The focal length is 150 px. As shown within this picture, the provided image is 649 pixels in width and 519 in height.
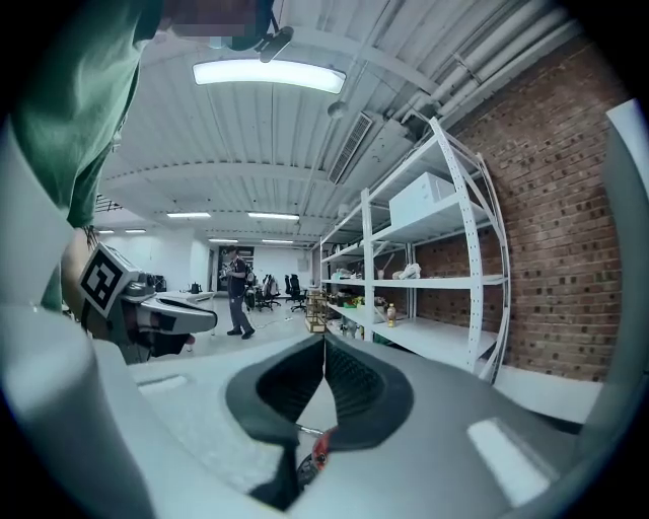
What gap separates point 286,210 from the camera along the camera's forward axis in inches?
156.28

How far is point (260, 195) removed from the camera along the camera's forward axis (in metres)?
3.149

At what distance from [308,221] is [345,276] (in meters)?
2.799

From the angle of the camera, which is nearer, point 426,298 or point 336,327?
point 426,298

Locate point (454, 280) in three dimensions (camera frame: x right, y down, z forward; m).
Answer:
(0.622, 0.099, 0.611)

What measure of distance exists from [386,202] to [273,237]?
4.991 metres

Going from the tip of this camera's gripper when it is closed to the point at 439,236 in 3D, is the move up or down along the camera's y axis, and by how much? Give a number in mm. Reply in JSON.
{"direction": "up", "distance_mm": 277}

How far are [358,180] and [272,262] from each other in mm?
4633

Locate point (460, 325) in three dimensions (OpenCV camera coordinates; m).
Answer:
(1.183, 0.583, 1.026)

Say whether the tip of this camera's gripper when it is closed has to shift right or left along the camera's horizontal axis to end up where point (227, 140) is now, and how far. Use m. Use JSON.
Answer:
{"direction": "left", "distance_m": 1.384}

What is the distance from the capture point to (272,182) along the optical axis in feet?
8.987

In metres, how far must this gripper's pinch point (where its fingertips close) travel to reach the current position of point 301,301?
5.147

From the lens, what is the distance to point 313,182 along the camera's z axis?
281.4 cm

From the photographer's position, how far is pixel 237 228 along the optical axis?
5.214 meters

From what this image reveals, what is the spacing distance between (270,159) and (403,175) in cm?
206.8

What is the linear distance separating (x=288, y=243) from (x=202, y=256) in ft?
11.901

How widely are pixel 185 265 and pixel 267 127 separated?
539.5 cm

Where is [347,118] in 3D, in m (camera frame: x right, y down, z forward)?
(0.247, -1.700, 1.430)

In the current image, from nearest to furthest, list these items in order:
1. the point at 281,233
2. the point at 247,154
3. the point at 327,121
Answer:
the point at 327,121 < the point at 247,154 < the point at 281,233

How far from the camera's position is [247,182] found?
2661mm

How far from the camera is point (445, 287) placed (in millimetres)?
663

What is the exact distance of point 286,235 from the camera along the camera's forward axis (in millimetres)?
5817

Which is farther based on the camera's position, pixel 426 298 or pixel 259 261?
pixel 259 261

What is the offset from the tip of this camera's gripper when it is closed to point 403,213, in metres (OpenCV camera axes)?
(0.577, -0.400, 0.938)

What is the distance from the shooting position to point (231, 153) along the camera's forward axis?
185.0 cm

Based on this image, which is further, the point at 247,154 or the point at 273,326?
the point at 273,326

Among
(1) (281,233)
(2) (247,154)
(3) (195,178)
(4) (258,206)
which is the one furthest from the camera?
(1) (281,233)
